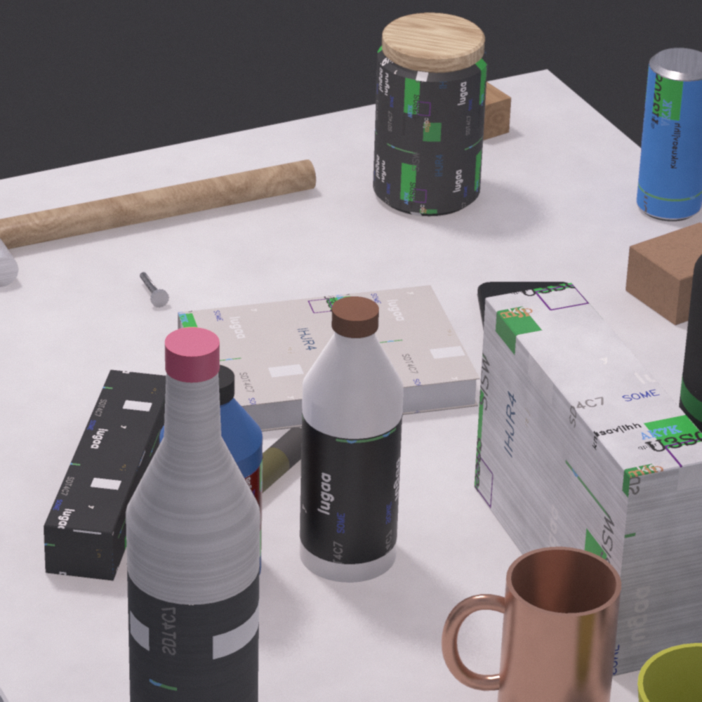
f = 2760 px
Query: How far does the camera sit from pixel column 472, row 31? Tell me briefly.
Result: Approximately 7.2 feet.
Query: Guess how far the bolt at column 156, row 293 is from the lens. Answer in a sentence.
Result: It's about 6.9 feet away.
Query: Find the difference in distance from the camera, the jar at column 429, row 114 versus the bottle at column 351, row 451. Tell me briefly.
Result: Around 1.4 feet, I think.
